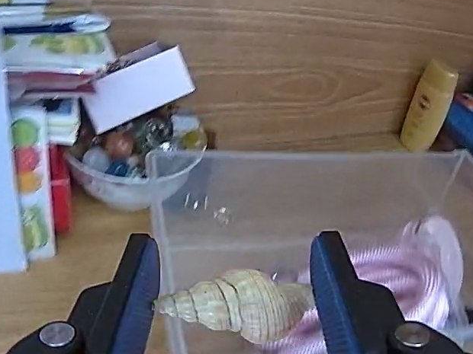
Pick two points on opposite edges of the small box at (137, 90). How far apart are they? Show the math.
Physical size ≈ 4.1 cm
Opposite edges: (122, 56), (147, 112)
Size in pixels = √((147 − 122)² + (112 − 56)²) = 61 px
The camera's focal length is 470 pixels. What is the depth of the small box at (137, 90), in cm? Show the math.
Distance from the camera = focal length × physical size / size in pixels = 470 × 4.1 / 61 = 31.6 cm
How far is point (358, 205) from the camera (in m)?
0.352
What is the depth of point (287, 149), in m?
0.475
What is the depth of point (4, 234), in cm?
25.7
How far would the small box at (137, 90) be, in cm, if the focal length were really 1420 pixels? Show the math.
Distance from the camera = focal length × physical size / size in pixels = 1420 × 4.1 / 61 = 95.4 cm
